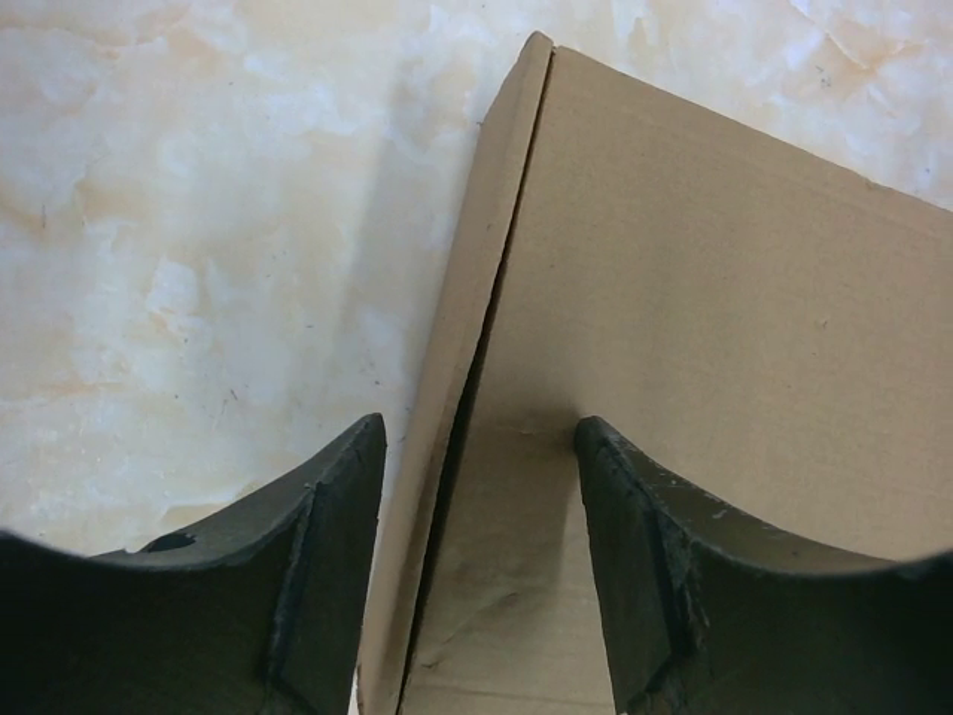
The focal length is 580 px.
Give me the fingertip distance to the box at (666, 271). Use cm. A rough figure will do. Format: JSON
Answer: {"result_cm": 6}
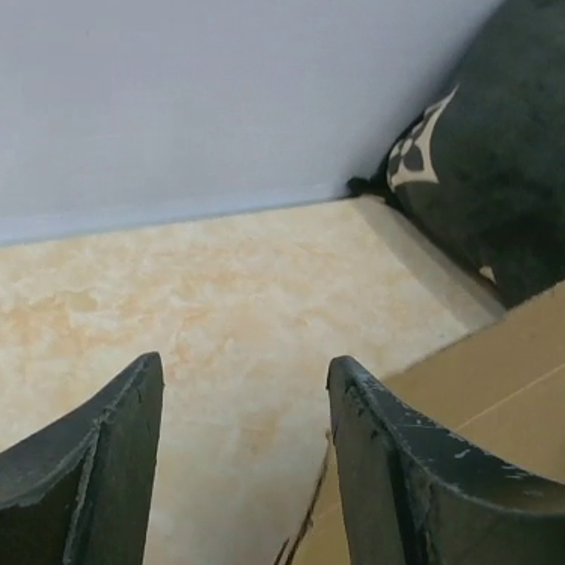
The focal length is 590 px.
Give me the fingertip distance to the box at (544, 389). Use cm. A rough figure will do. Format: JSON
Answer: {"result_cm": 19}
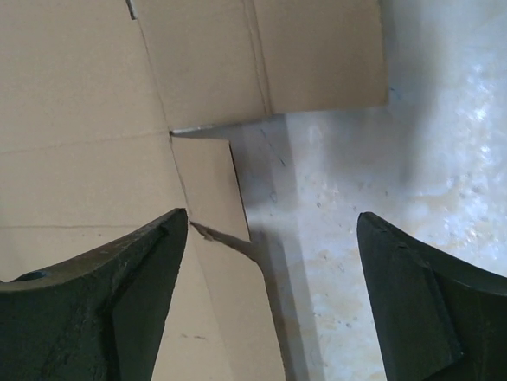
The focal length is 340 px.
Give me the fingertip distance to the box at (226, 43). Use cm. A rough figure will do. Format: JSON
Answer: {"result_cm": 9}
